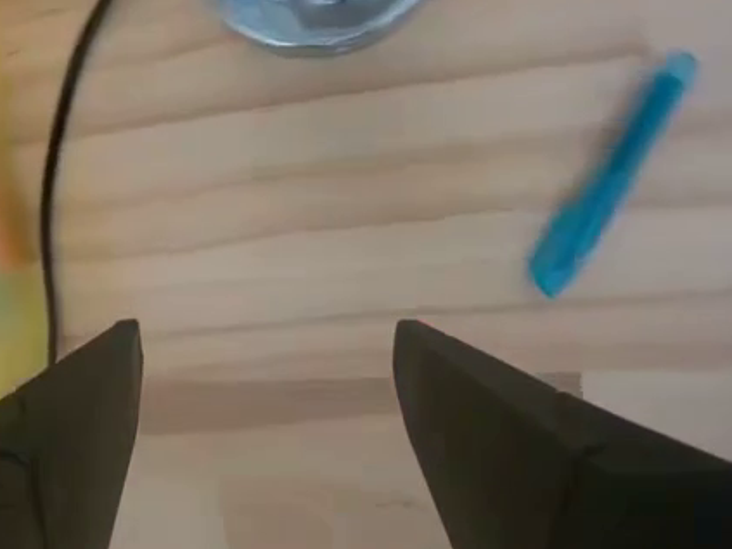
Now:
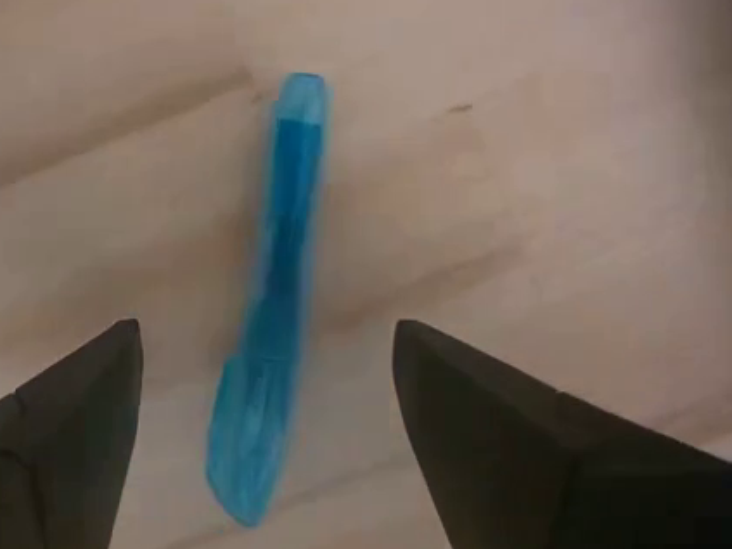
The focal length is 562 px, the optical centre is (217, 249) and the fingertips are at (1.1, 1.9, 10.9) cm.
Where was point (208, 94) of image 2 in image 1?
[608, 56]
